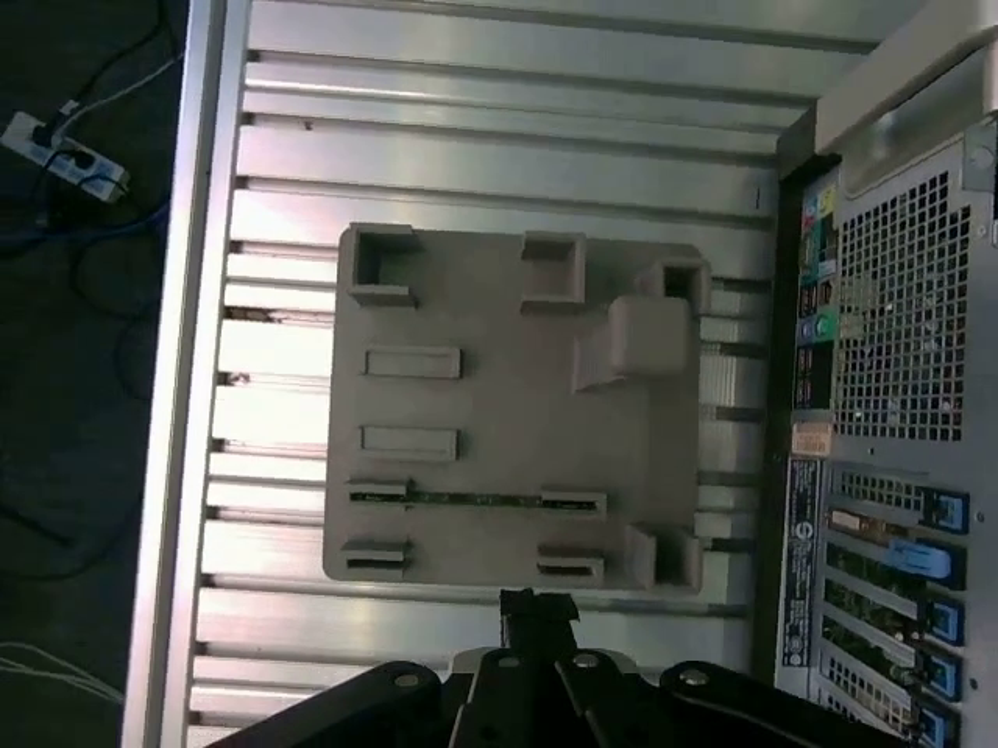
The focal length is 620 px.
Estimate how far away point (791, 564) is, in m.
0.35
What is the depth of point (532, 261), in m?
0.36
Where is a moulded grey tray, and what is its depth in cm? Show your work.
Position in the image: (515, 409)
Opposite edges: (332, 401), (698, 416)
Apparent span = √((698 − 332)² + (416 − 401)²) = 366 px
True span ≈ 21.5 cm
Distance = focal length × true span / apparent span = 620 × 21.5 / 366 = 36.4 cm
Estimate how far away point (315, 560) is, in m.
0.36
